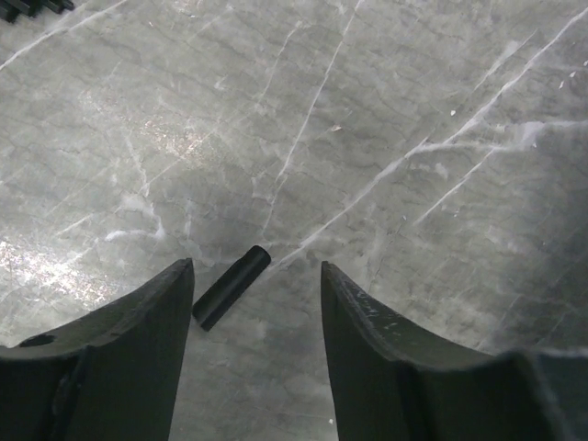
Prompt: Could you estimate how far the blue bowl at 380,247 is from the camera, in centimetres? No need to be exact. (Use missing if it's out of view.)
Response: missing

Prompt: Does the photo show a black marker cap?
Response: Yep

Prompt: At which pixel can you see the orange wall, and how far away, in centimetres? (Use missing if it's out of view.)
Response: missing

